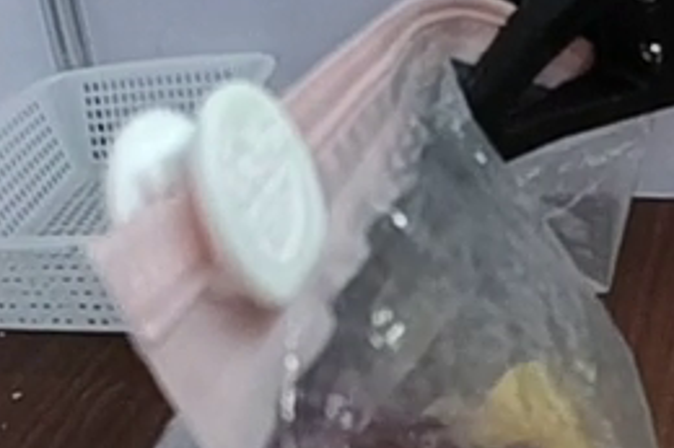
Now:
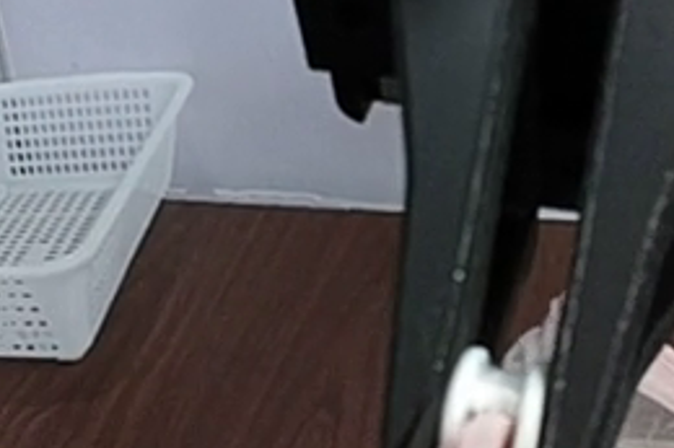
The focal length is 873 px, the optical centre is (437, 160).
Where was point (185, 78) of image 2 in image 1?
[267, 59]
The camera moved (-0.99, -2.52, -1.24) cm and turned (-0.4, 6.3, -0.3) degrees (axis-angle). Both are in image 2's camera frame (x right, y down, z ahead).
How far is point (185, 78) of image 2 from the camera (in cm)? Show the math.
Same point in image 1: (267, 59)
Lens distortion: too large to triangulate
Estimated depth ~ 79.4 cm
